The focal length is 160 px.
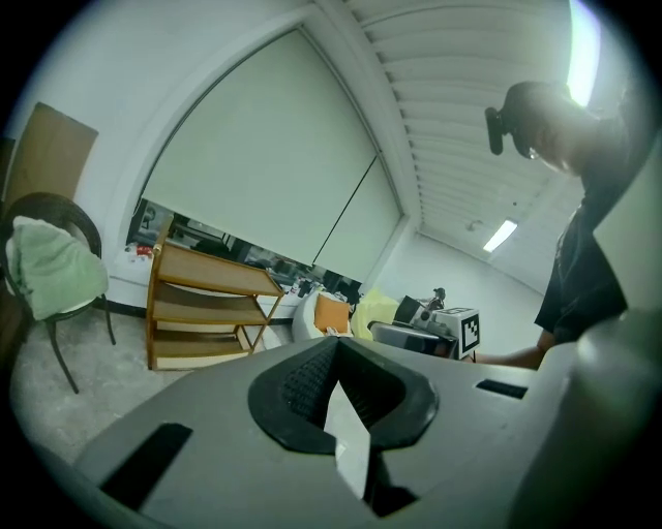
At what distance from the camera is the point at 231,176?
91.8 centimetres

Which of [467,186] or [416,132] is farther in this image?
[467,186]

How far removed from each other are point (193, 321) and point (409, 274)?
3.90 meters

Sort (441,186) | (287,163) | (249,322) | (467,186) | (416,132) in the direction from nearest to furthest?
(249,322)
(287,163)
(416,132)
(467,186)
(441,186)

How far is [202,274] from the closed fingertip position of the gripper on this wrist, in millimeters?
776

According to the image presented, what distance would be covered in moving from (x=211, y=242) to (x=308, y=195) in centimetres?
104.9

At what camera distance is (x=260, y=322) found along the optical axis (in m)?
0.89

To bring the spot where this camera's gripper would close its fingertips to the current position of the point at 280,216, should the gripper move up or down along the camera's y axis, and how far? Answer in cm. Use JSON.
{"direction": "up", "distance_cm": 47.8}

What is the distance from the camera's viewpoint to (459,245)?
124.30 inches

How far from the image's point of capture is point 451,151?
4.934 ft

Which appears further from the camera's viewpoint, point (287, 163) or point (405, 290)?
point (405, 290)

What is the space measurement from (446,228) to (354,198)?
264.0 cm

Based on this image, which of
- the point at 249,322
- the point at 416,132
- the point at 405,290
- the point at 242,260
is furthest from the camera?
the point at 405,290

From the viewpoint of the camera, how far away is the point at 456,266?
123.81 inches

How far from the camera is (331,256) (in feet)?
6.98

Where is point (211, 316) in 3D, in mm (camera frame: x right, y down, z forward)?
(-642, 282, 668)

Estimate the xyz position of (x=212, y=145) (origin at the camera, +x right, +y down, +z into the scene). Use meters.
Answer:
(-0.809, -0.783, 0.728)

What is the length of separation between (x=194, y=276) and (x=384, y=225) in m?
2.89

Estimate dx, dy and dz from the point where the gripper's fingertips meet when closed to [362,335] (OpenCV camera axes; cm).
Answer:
(2.8, 4.2, 8.2)

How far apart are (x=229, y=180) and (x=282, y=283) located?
1267 mm

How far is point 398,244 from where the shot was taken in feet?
10.75

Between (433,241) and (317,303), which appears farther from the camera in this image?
(433,241)

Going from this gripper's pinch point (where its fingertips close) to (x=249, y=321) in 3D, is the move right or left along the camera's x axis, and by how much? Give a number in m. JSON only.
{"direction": "left", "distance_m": 0.516}

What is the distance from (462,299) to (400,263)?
168.6 cm

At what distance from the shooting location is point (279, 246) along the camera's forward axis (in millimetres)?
1478

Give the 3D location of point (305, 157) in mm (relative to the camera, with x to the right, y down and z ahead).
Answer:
(-264, -960, 1252)

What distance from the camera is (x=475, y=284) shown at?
2837 mm
